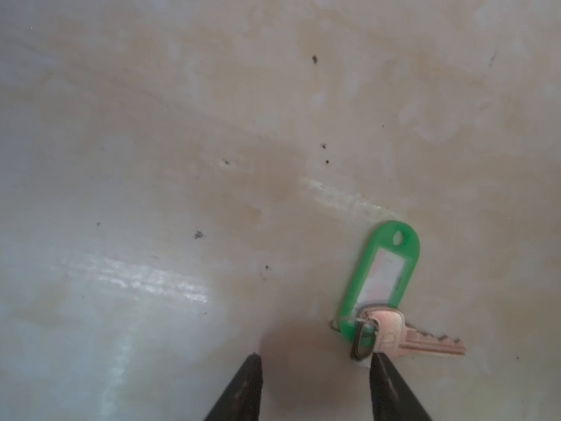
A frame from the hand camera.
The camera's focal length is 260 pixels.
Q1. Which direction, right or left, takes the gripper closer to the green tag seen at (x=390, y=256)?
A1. right

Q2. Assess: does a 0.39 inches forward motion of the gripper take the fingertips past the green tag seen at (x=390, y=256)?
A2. no

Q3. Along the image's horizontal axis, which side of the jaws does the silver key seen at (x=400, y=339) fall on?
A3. right

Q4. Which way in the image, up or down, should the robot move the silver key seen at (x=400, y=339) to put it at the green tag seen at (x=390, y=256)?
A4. up

